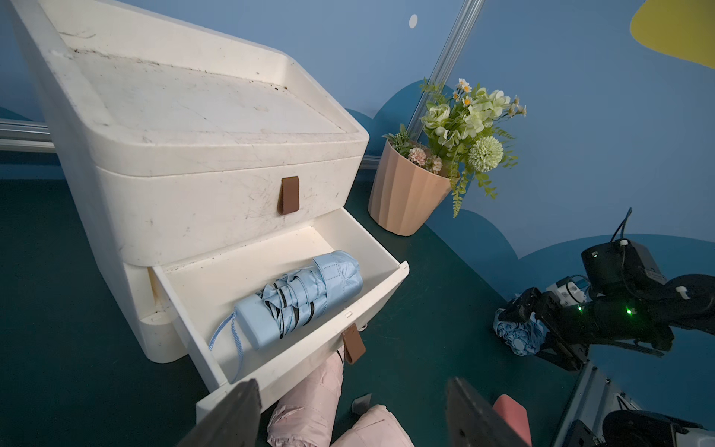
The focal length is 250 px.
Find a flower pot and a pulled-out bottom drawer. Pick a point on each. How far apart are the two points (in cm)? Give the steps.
Flower pot: at (408, 193), depth ≈ 56.1 cm
Pulled-out bottom drawer: at (202, 284), depth ≈ 27.7 cm
Gap in the image plane ≈ 32.3 cm
Depth gap = 56.1 - 27.7 = 28.4 cm
Total distance = √(gap in the image plane² + depth gap²) = √(32.3² + 28.4²) = 43.0 cm
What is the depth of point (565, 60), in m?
0.522
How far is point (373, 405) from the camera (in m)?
0.326
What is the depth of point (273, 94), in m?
0.327
